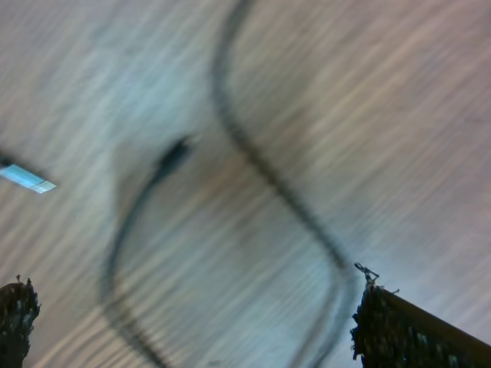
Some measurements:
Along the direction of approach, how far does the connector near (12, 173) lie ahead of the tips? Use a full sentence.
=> Projected onto the approach axis, the distance from the fingertips to the connector near (12, 173) comes to 0.12 m.
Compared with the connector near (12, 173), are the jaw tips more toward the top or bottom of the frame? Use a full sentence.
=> The jaw tips are closer to the bottom edge than the connector near (12, 173).
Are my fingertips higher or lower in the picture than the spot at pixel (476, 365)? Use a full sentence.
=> In the picture, the fingertips appear higher than the spot at pixel (476, 365).
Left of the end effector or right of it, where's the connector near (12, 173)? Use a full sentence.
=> To grasp the connector near (12, 173), the jaws have to slide left.
